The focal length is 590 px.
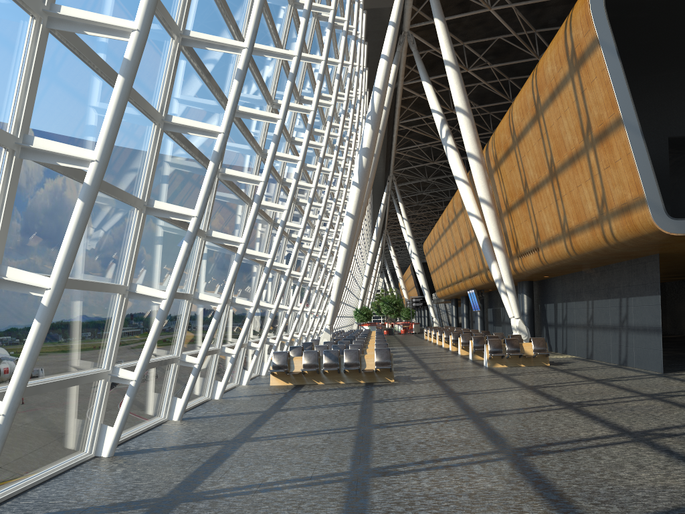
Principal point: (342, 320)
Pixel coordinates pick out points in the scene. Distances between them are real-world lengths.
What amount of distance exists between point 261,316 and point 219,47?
405 inches

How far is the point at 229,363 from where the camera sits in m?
13.0

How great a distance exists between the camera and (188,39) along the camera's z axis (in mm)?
7614

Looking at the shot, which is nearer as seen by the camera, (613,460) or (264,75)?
(613,460)

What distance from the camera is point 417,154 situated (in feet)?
174

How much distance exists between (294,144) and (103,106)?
9.81 metres

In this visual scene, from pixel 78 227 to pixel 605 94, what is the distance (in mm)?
10732

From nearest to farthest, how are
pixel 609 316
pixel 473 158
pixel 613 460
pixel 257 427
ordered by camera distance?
1. pixel 613 460
2. pixel 257 427
3. pixel 609 316
4. pixel 473 158

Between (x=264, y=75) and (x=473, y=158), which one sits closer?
(x=264, y=75)

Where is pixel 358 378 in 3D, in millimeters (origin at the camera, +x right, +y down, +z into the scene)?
(427, 1497, 15382)

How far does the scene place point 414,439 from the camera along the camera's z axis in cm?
806

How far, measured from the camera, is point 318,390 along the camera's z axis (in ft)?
46.0

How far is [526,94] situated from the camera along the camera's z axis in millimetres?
16138

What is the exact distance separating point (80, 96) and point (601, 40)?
9951 mm

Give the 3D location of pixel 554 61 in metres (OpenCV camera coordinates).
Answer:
(4.90, -5.98, 13.61)

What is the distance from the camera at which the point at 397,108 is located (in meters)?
36.5

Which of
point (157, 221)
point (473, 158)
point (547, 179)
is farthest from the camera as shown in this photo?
point (473, 158)

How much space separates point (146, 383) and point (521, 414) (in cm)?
606

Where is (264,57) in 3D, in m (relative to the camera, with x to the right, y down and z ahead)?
(-1.56, -5.28, 11.84)

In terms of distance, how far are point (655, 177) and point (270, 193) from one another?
867cm

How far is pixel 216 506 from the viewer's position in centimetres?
543

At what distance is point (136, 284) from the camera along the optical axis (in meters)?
7.67
